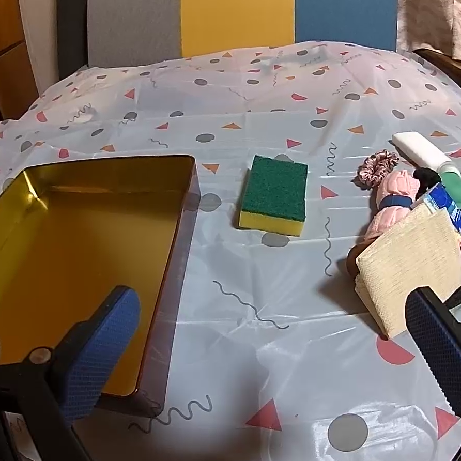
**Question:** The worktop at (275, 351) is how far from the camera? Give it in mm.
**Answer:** Looks like 235 mm.

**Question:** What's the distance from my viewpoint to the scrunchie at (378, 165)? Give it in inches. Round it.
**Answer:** Somewhere near 17 in.

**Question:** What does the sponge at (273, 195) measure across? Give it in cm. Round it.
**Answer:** About 7 cm, judging by the image.

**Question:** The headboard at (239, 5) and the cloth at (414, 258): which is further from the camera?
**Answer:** The headboard is the farther one.

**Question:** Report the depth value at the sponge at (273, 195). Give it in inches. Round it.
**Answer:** Close to 14 in.

